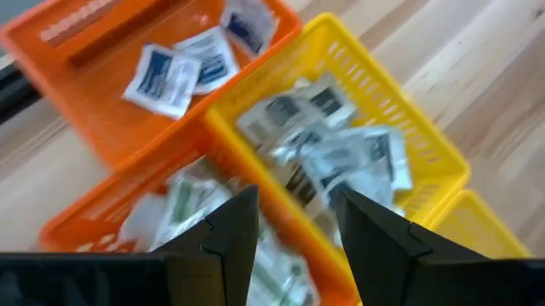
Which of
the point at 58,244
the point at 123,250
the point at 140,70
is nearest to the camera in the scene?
the point at 58,244

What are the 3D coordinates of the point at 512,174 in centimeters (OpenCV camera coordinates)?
(22.5, 1.8, 25.9)

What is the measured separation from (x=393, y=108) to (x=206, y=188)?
0.476ft

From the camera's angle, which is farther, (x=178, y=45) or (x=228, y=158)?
(x=178, y=45)

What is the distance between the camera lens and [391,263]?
6.6 centimetres

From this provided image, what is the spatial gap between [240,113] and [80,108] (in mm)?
105

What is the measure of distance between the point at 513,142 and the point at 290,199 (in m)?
0.244

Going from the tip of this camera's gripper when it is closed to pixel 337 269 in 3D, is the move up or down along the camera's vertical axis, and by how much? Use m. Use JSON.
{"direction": "down", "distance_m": 0.051}

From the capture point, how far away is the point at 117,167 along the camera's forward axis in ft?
0.517

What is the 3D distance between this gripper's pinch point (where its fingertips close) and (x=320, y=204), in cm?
8.0

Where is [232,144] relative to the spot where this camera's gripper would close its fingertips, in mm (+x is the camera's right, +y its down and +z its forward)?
(-36, -26, 61)

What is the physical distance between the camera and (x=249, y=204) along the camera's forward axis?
0.087m

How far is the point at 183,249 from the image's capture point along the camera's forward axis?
2.34 inches

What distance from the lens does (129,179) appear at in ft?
0.549

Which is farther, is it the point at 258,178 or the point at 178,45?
the point at 178,45

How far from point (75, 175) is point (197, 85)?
115 mm

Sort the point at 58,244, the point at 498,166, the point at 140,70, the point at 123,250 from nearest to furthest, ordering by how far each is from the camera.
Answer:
the point at 58,244, the point at 123,250, the point at 140,70, the point at 498,166

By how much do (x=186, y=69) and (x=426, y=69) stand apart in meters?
0.221

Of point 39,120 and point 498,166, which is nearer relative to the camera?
point 39,120

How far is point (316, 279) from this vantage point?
188 mm

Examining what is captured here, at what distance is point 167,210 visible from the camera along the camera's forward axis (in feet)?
0.577

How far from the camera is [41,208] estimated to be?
0.200 m

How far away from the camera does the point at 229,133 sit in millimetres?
172

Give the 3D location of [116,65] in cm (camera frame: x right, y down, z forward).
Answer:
(-12.8, -7.3, 22.0)

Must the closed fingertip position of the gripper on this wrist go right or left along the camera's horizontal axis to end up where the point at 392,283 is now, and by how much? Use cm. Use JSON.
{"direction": "right", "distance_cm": 1.8}

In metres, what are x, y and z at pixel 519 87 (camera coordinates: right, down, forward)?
(0.248, -0.068, 0.276)

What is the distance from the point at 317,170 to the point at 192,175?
8.2 centimetres
